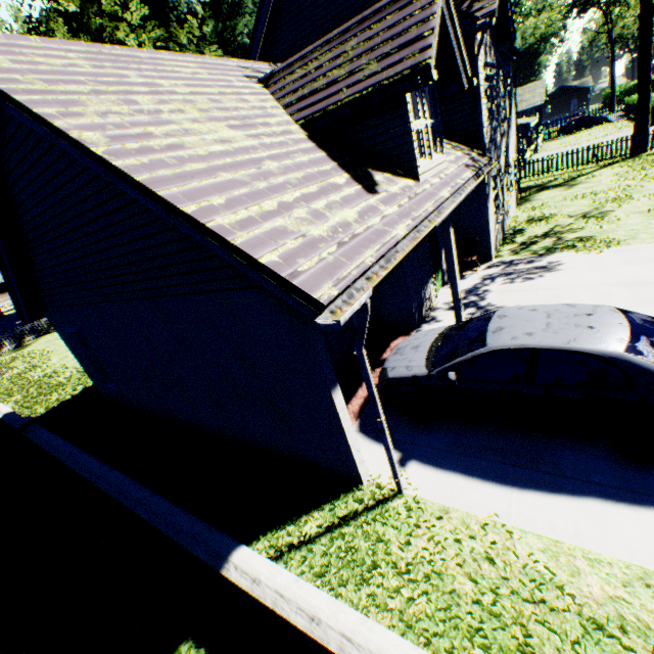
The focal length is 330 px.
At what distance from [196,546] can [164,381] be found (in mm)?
4063

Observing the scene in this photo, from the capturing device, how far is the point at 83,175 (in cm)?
491

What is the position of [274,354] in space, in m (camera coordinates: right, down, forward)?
(-0.76, 0.39, 4.70)

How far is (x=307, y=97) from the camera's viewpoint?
6676 mm

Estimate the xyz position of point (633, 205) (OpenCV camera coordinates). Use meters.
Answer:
(12.04, -4.76, 12.87)

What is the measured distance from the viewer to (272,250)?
3.38 metres

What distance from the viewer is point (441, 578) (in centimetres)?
382

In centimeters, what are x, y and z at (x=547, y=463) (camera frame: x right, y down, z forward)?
(316, 196, 469)

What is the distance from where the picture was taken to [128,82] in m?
5.43

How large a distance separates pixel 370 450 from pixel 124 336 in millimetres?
5823

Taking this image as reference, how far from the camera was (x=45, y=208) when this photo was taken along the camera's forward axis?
20.0ft

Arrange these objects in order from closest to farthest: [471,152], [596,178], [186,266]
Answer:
1. [186,266]
2. [471,152]
3. [596,178]

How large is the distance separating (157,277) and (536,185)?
79.7 ft

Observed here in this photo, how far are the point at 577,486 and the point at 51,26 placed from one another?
3201 centimetres

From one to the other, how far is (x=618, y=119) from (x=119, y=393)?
61.0 meters

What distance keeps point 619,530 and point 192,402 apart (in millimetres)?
7180

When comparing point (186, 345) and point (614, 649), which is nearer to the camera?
point (614, 649)

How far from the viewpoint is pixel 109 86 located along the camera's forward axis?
16.6 ft

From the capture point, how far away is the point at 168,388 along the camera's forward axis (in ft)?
24.6

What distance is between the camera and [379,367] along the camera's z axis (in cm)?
807

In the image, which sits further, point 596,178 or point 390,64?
point 596,178

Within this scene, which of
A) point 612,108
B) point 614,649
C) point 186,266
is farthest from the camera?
point 612,108

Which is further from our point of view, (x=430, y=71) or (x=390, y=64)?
(x=390, y=64)
